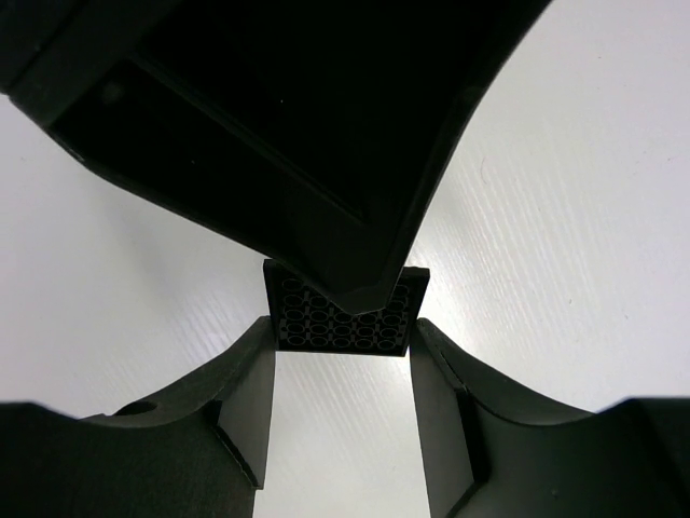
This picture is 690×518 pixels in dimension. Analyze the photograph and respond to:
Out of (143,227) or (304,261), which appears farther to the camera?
(143,227)

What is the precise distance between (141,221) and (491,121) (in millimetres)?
212

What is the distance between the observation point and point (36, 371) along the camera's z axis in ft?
0.893

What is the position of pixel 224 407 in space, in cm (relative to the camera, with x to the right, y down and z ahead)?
(-2.4, 2.6, 7.8)

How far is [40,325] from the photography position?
0.265 metres

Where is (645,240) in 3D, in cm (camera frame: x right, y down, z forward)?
(17.7, -1.5, 25.4)

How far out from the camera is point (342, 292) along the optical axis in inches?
4.09

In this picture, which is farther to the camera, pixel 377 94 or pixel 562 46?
pixel 562 46

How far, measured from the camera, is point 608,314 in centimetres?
26.5

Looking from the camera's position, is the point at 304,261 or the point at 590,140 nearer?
the point at 304,261

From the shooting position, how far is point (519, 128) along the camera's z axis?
0.788 feet

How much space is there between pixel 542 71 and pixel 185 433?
0.829ft

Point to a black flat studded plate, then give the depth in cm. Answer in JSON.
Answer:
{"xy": [314, 325], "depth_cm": 14.1}

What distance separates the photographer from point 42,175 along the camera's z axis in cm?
24.5

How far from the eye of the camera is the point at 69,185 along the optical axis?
0.246 m

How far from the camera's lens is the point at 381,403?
0.278m

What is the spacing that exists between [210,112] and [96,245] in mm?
235

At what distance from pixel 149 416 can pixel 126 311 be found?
0.225 metres
